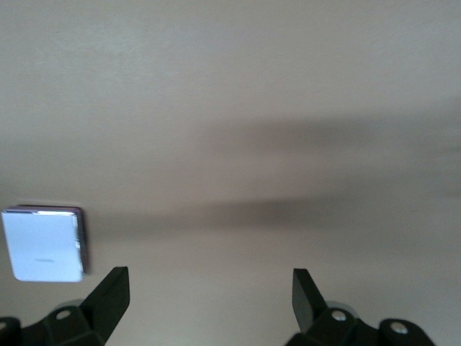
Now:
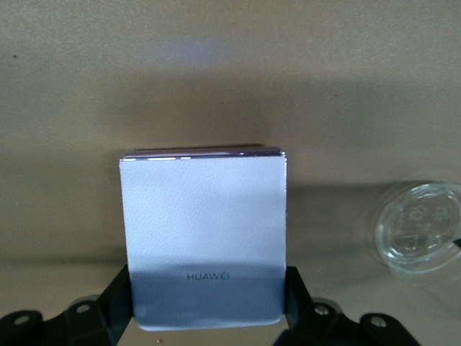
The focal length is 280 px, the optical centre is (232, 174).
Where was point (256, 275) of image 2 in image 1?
out of view
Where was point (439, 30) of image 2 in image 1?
out of view
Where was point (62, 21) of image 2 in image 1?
[396, 18]
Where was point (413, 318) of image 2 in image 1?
out of view
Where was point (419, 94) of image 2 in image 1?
out of view
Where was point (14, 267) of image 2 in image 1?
[343, 158]
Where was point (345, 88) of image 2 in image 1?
out of view
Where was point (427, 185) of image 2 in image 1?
out of view
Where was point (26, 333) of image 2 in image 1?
on the gripper
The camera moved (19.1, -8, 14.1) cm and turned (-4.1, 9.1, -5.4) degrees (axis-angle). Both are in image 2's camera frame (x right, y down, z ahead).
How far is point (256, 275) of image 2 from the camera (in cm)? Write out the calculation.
In image 1: out of view, so can't triangulate
Estimated depth ≈ 13.4 cm
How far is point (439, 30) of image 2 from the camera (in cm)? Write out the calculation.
In image 1: out of view, so can't triangulate
Estimated depth ≈ 13.2 cm
